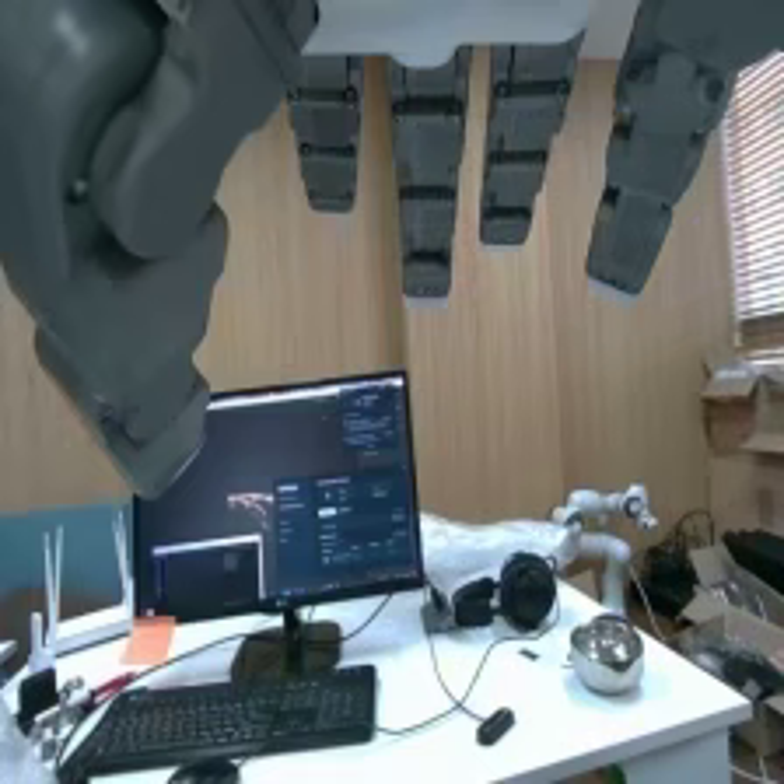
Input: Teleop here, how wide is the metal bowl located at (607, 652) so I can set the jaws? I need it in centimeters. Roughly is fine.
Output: Best guess: 10 centimeters.
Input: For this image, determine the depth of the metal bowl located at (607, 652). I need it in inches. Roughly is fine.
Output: The camera is 29 inches from the metal bowl located at (607, 652).
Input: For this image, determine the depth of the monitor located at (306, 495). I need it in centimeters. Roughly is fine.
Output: Estimated at 95 centimeters.
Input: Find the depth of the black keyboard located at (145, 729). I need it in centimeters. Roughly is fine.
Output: About 74 centimeters.
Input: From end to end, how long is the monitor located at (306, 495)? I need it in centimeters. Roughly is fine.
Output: I'd guess 54 centimeters.
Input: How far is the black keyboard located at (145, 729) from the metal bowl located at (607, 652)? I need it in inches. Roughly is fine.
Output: Estimated: 29 inches.
